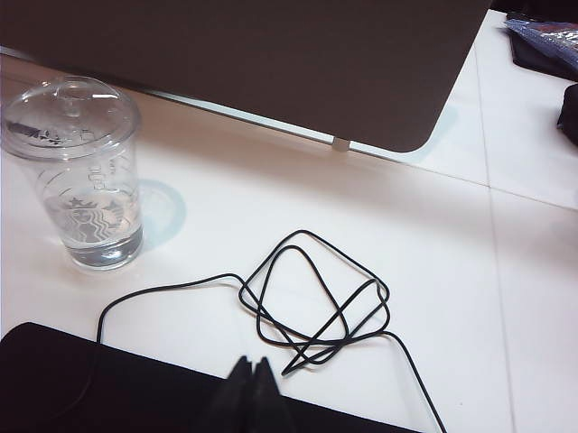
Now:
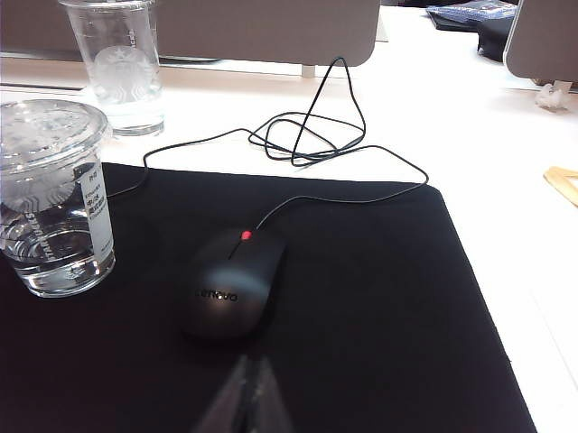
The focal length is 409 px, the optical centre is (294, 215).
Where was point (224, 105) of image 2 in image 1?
[226, 200]
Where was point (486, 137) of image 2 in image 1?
[540, 331]
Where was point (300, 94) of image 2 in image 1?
[324, 190]
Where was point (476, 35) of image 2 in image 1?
[560, 85]
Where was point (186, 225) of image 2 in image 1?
out of view
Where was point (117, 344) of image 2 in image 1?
out of view
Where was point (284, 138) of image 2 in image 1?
[287, 290]
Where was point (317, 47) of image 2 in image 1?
[357, 127]
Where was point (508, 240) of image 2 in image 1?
out of view
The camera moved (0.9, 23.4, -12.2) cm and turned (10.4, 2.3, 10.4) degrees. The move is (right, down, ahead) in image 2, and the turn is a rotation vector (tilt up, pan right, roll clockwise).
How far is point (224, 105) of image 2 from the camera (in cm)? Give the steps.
In image 1: (226, 200)
Lens distortion: small
Corrected for the turn = (226, 200) rotated by (-10.4, -2.3, -10.4) degrees = (213, 289)
Shift in y = 289 - 105 = 184 px
Pixels from centre = 289 - 215 = 74 px
Depth = (focal length * move down - pixels from centre * move ahead) / shift = (409 * 23.4 - 74 * (-12.2)) / 184 = (9570.6 - (-902.8)) / 184 = 10473.4 / 184 = 56.9 cm
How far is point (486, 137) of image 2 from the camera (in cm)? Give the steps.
In image 1: (540, 331)
Lens distortion: small
Corrected for the turn = (540, 331) rotated by (-10.4, -2.3, -10.4) degrees = (556, 364)
Shift in y = 364 - 137 = 227 px
Pixels from centre = 364 - 215 = 149 px
Depth = (focal length * move down - pixels from centre * move ahead) / shift = (409 * 23.4 - 149 * (-12.2)) / 227 = (9570.6 - (-1817.8)) / 227 = 11388.4 / 227 = 50.2 cm
